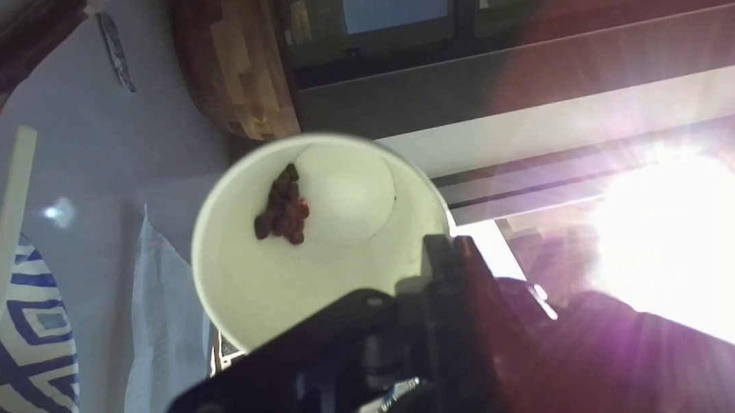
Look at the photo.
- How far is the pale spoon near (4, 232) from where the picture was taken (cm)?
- The estimated depth of the pale spoon near (4, 232) from the camera is 21.8 centimetres.
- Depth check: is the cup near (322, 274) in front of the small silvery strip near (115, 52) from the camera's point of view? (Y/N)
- Y
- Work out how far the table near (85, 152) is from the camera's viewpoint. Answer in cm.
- The estimated depth of the table near (85, 152) from the camera is 38.4 centimetres.
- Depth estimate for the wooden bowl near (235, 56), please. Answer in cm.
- The depth of the wooden bowl near (235, 56) is 65.7 centimetres.
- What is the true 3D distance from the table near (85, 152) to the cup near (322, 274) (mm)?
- Straight-line distance, the table near (85, 152) to the cup near (322, 274): 263 millimetres.
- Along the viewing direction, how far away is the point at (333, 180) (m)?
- Relative to the camera, the point at (333, 180) sits at a depth of 0.226 metres.
